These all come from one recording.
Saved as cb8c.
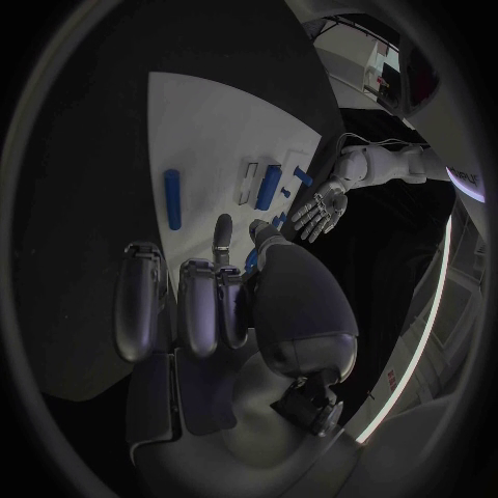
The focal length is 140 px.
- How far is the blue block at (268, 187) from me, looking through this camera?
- Looks like 19.1 cm.
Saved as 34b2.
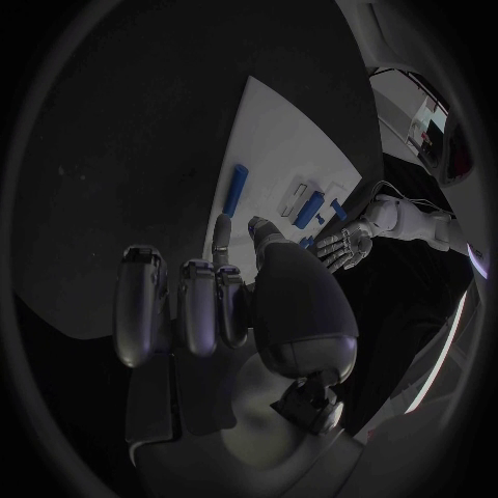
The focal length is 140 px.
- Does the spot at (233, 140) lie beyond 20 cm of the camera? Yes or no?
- No.
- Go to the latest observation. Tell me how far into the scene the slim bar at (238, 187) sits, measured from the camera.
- 13.0 cm.
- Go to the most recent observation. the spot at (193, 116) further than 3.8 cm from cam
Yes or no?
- Yes.
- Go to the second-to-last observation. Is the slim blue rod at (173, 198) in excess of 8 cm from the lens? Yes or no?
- Yes.
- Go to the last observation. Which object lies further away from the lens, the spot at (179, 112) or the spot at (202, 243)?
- The spot at (202, 243) is further.
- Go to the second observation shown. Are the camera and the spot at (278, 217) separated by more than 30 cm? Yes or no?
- No.
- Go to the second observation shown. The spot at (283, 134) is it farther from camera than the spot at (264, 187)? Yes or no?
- No.
